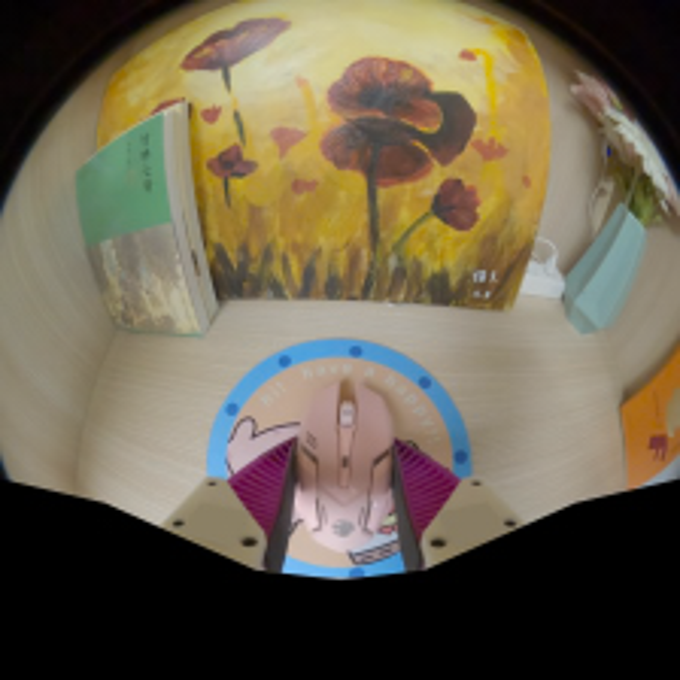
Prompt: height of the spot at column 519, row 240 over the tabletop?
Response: 3.8 inches

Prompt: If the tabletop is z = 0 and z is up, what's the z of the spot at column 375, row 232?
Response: 3.2 inches

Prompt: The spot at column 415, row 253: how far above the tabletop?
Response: 2.6 inches

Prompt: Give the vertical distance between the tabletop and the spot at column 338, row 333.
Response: 0.0 inches

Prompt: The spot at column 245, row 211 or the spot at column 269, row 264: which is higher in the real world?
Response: The spot at column 245, row 211

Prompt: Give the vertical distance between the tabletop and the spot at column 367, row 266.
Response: 1.9 inches

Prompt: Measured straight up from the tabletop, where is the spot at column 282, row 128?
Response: 6.9 inches

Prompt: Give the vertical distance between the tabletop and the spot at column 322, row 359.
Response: 0.0 inches

